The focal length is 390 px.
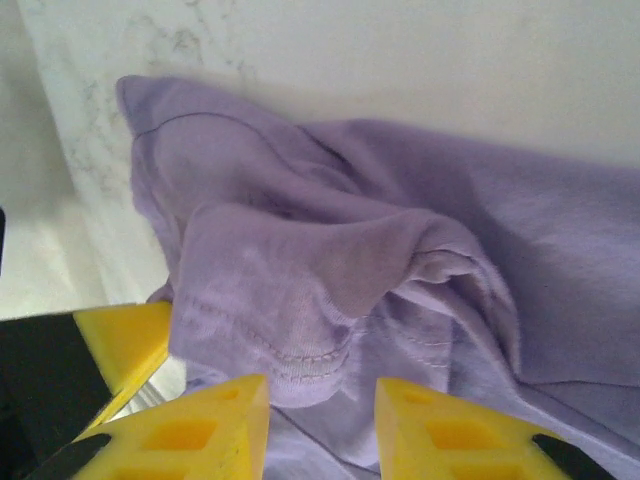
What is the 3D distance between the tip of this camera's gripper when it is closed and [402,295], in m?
0.036

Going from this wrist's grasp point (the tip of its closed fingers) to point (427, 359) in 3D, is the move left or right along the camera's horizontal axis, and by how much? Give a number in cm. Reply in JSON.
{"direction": "right", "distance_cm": 3.2}

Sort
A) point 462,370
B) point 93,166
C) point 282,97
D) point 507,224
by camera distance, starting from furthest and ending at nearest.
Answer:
1. point 93,166
2. point 282,97
3. point 462,370
4. point 507,224

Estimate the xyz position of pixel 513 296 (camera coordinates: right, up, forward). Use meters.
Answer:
(0.050, -0.014, 0.102)

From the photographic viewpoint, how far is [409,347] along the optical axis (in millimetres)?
122

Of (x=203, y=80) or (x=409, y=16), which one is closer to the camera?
(x=409, y=16)

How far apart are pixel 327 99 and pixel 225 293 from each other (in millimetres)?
71

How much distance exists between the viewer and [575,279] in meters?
0.090

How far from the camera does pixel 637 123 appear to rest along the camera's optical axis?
7.4 centimetres

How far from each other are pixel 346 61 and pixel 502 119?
0.164ft

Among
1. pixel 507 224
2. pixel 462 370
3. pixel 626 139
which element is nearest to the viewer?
pixel 626 139

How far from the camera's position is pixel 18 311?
43.7cm

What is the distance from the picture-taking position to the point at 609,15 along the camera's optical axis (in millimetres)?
72

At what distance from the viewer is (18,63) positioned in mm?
389

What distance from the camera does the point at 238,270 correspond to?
0.405ft

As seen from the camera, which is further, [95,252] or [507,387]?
[95,252]

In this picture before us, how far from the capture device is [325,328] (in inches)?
4.46

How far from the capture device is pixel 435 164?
4.16 inches

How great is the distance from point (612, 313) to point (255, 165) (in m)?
0.111

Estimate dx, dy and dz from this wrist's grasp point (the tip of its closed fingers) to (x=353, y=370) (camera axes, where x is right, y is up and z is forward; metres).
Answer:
(0.011, -0.009, 0.047)

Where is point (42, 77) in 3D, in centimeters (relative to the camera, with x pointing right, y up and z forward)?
(-25.3, 15.1, 35.5)

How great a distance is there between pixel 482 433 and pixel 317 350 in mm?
55

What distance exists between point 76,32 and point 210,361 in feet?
0.837

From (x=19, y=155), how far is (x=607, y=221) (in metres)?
0.502

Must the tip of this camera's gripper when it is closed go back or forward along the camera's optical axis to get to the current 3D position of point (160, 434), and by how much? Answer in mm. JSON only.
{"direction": "back", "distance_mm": 24}

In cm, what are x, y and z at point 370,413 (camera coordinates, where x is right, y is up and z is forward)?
(1.8, -6.2, 14.2)

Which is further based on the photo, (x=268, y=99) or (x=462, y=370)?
(x=268, y=99)
